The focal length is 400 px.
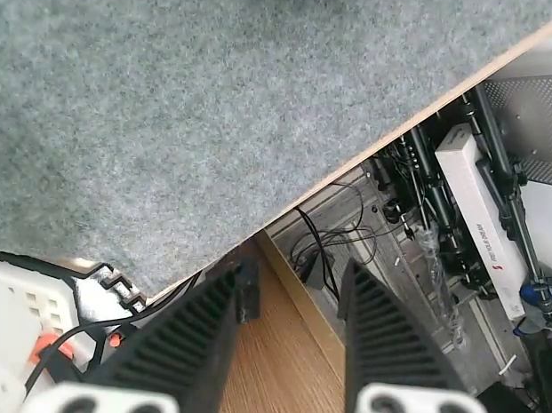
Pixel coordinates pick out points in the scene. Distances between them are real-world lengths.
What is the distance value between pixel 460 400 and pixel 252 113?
0.635 feet

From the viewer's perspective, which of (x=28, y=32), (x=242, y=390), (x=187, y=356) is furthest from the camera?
(x=242, y=390)

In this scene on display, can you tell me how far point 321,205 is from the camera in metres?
1.136

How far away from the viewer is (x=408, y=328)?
9.7 centimetres

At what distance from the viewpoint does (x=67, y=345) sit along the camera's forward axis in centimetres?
22.8

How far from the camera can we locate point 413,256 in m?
1.268

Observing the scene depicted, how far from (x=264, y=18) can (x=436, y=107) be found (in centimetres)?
12.9

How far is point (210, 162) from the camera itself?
0.238m

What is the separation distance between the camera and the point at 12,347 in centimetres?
18.8

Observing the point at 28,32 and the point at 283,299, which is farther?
the point at 283,299

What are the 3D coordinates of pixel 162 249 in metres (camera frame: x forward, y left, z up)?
(0.244, 0.069, -0.026)

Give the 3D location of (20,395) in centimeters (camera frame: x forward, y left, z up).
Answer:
(16.5, 10.4, -7.7)

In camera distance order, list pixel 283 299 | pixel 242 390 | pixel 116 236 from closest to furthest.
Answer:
pixel 116 236 → pixel 242 390 → pixel 283 299

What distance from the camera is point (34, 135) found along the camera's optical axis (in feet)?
0.690

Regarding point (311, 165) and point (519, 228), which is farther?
point (519, 228)

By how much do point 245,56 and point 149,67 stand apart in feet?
0.172

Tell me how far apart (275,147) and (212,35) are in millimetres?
71

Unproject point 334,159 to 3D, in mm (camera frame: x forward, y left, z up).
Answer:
(259, -38, 31)

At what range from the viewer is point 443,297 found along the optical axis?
134.4cm

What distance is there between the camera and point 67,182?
220 mm

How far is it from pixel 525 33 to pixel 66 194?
1.013ft

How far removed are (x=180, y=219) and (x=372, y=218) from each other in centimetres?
101.1
